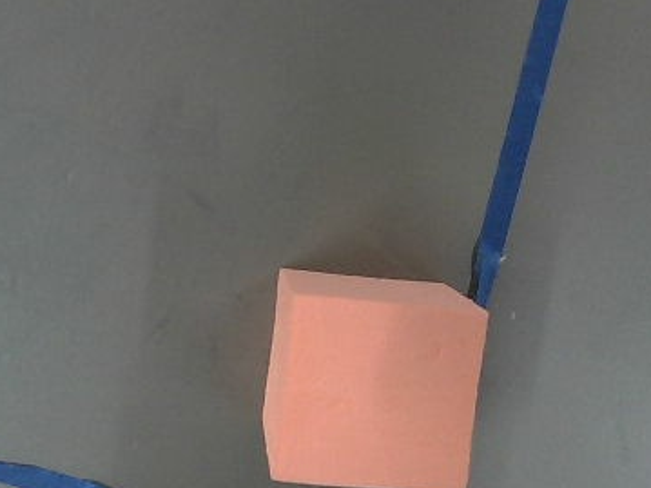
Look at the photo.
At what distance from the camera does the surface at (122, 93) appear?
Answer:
approximately 0.297 metres
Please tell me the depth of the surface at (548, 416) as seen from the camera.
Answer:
approximately 0.330 metres
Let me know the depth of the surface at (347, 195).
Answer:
approximately 0.311 metres
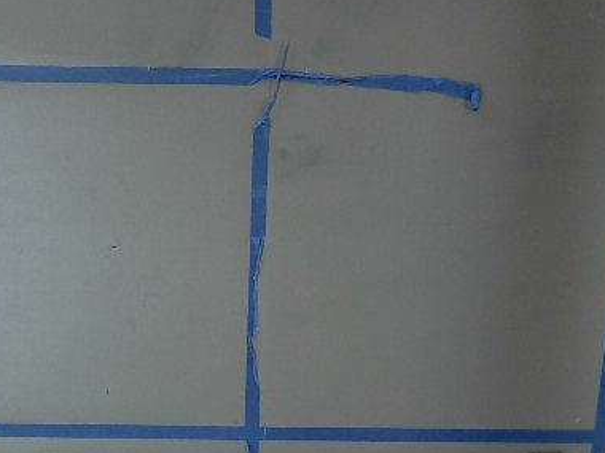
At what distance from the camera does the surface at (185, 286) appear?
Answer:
approximately 0.480 metres
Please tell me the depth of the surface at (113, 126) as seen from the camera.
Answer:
approximately 0.452 metres
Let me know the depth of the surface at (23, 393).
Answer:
approximately 0.488 metres
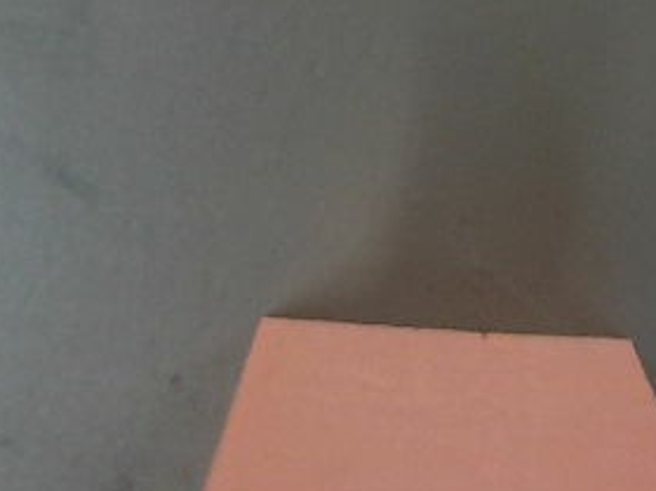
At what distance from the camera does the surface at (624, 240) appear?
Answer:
approximately 0.176 metres
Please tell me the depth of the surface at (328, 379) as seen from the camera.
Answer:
approximately 0.163 metres
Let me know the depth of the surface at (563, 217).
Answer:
approximately 0.175 metres
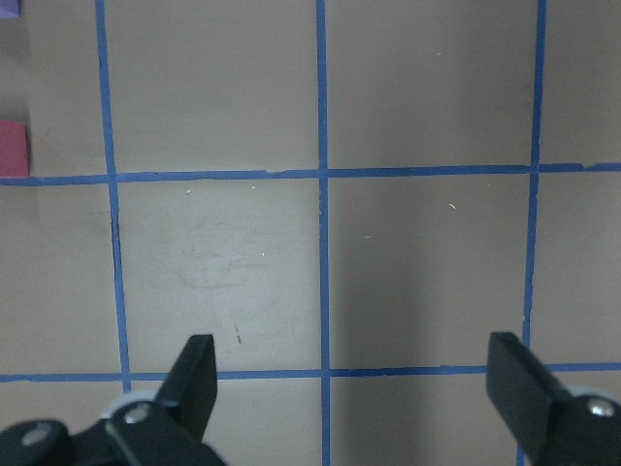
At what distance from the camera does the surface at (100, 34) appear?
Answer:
approximately 0.500 metres
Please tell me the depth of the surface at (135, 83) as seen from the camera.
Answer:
approximately 0.504 metres
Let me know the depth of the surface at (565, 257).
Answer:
approximately 0.523 metres
